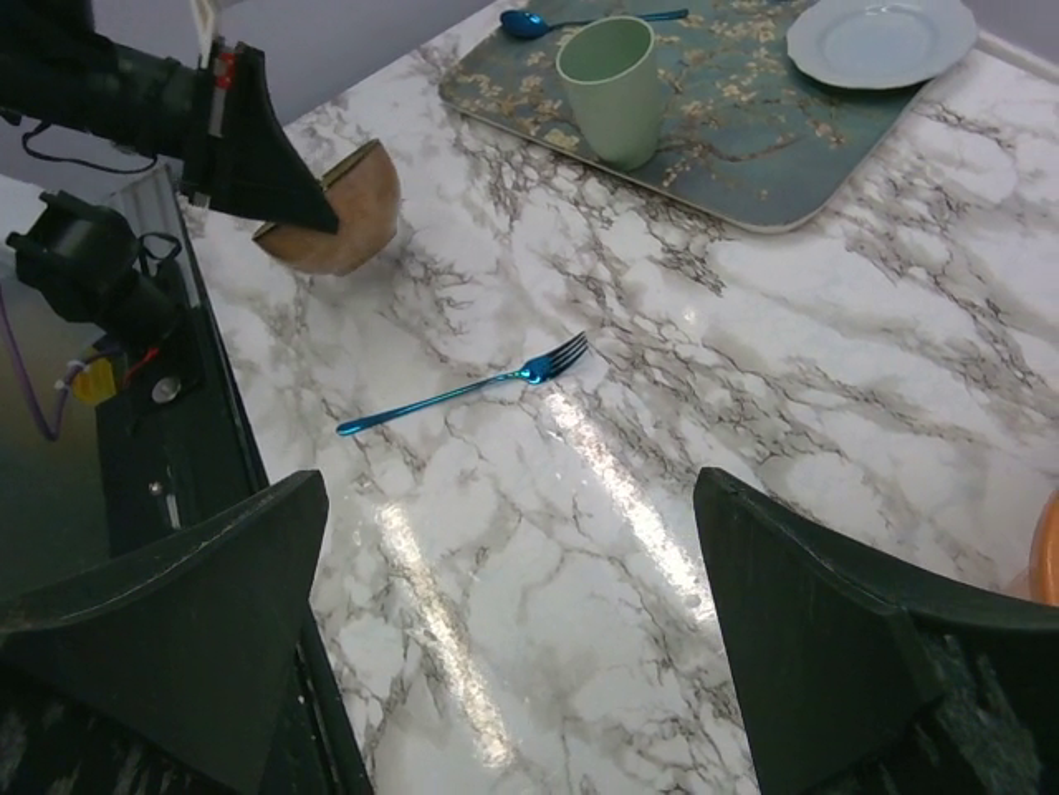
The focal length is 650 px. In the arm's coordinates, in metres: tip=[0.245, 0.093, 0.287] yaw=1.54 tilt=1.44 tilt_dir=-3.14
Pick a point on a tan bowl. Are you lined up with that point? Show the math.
Tan bowl: at (361, 186)
Going straight down, the gripper lands at: (640, 682)
Offset right in the image ~ -0.162 m
Offset up in the image ~ 0.334 m
Image right, in the arm's axes = (cos(yaw), sin(yaw)) = (cos(1.54), sin(1.54)) = (0.031, 1.000)
Image up, in the arm's axes = (-sin(yaw), cos(yaw)) = (-1.000, 0.031)
Move = offset right * image right + offset up * image up = -0.162 * (0.031, 1.000) + 0.334 * (-1.000, 0.031) = (-0.339, -0.152) m
Goal = tip + move = (0.245, 0.093) + (-0.339, -0.152) = (-0.094, -0.059) m
Distance to move = sqrt((-0.339)**2 + (-0.152)**2) = 0.372 m
Lined up (within 0.02 m)? 0.372 >= 0.02, so no
